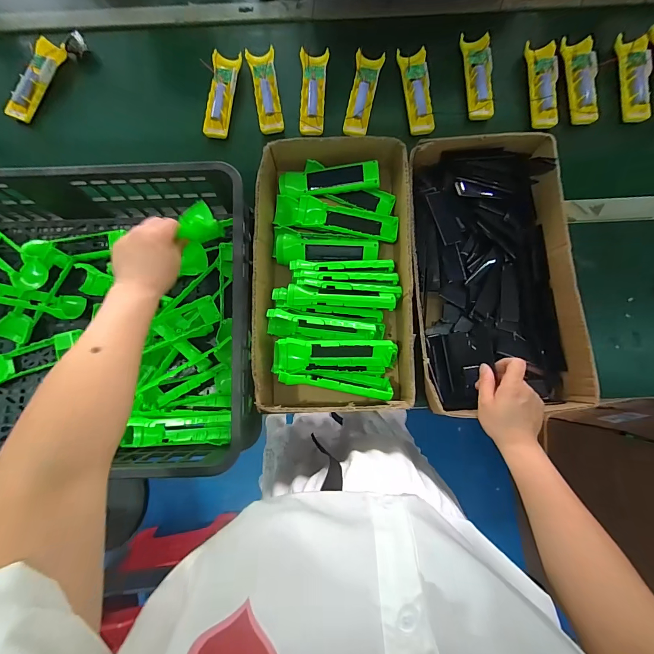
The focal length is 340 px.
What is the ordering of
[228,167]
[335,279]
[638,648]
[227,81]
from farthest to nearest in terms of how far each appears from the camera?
[227,81] → [335,279] → [228,167] → [638,648]

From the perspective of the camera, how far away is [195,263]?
548 mm

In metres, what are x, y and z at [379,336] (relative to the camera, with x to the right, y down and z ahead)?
(0.083, 0.013, 0.537)

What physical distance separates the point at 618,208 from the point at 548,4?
0.443 m

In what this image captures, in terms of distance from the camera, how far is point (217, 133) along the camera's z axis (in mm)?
619

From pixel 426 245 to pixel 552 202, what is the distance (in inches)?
8.56

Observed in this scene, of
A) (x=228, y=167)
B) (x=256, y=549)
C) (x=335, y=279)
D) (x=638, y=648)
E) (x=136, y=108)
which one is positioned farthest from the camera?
(x=136, y=108)

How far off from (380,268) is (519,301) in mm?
233

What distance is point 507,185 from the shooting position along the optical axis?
53.6cm

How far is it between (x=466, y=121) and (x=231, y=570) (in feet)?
2.542

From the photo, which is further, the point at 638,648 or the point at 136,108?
the point at 136,108

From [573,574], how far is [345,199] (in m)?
0.558

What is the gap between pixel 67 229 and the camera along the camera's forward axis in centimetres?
59.6

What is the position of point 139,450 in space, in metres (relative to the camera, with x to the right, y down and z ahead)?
(-0.264, 0.172, 0.488)

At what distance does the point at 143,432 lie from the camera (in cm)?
50.9

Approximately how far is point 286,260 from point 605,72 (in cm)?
72.1

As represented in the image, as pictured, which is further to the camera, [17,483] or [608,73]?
[608,73]

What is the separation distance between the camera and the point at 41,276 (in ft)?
1.811

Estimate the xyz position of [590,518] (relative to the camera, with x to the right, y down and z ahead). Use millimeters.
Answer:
(276, 200, 364)

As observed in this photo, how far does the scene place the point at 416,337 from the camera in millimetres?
492

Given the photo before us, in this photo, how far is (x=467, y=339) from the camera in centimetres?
52.6

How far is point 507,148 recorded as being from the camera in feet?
1.740

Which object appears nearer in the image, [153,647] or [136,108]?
[153,647]
